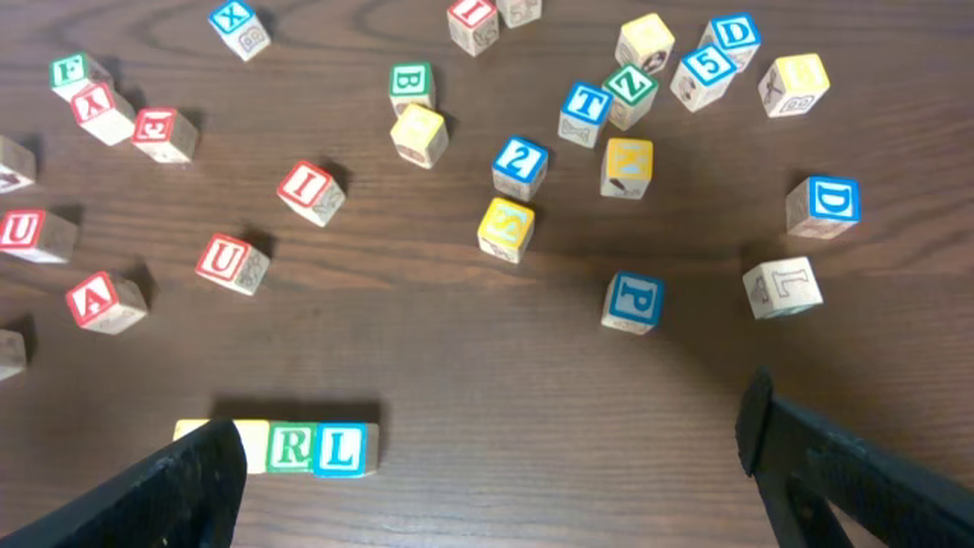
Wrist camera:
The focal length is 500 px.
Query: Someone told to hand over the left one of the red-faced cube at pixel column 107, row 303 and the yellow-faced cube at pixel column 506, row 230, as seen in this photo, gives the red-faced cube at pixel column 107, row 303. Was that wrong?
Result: No
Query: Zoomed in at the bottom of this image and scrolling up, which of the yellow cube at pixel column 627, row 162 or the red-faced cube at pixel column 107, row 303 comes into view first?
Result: The red-faced cube
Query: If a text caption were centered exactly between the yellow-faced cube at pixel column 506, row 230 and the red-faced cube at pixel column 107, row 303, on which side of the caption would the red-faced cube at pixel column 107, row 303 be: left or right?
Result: Left
